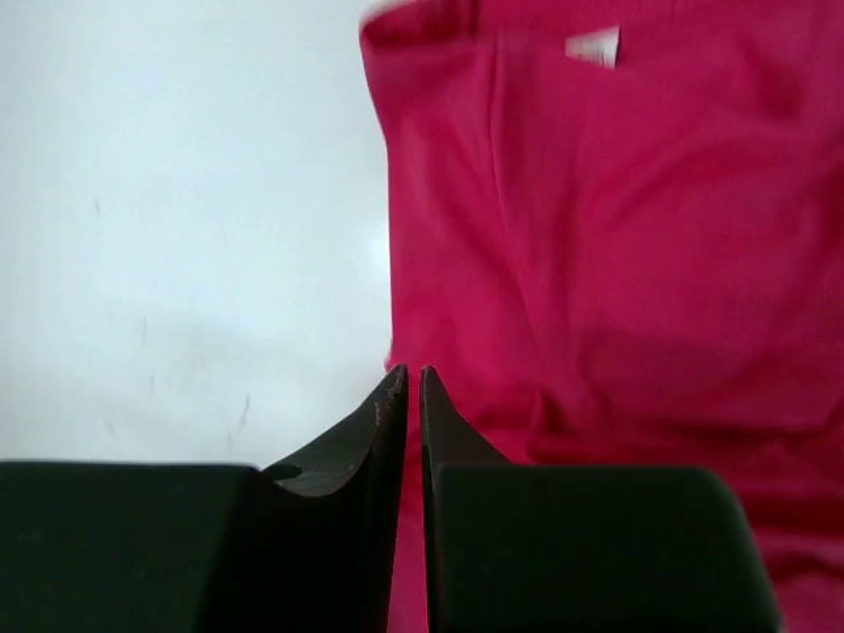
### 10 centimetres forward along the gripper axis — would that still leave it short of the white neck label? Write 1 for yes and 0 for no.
1

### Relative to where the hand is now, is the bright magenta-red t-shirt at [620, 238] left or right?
Right for the bright magenta-red t-shirt.

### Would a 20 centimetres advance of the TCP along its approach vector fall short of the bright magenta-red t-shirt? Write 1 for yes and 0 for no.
0

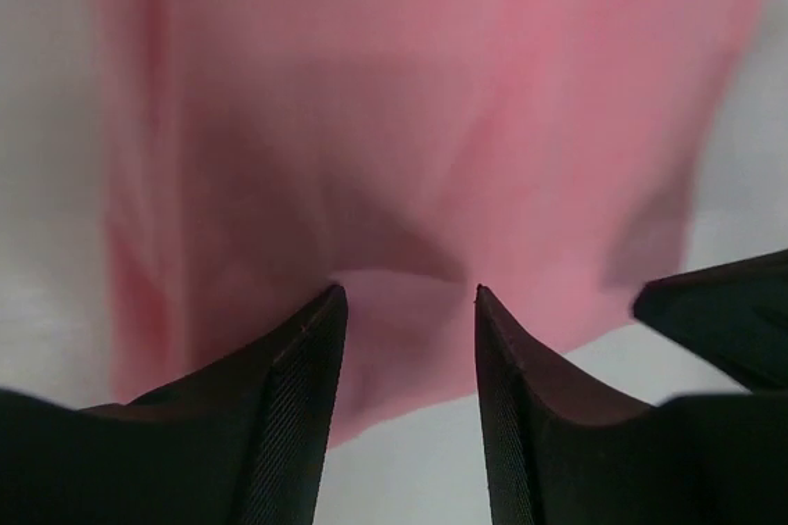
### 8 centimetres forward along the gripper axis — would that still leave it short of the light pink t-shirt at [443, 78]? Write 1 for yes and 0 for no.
0

